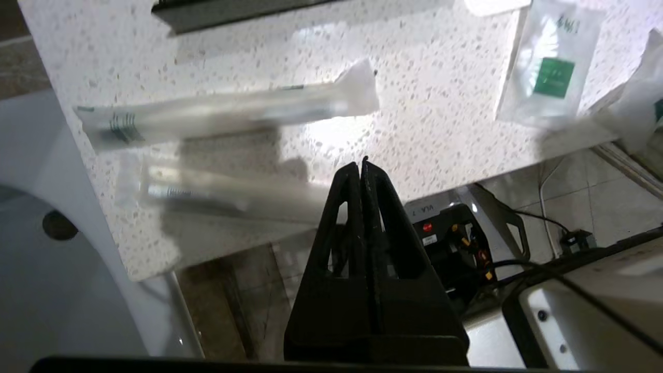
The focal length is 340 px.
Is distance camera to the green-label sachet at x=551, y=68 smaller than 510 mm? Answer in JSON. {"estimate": true}
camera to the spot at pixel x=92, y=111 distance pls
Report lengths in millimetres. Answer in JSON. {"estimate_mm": 238}
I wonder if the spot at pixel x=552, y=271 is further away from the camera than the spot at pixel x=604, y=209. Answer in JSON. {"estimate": false}
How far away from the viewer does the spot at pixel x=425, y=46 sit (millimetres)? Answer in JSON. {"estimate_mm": 270}
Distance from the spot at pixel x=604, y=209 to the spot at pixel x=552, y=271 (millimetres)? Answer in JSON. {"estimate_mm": 1264}
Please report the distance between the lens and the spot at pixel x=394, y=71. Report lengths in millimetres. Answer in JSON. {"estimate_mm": 271}
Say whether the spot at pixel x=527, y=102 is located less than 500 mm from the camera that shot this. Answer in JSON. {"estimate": true}
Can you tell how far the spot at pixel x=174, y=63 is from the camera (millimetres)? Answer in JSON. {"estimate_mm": 252}
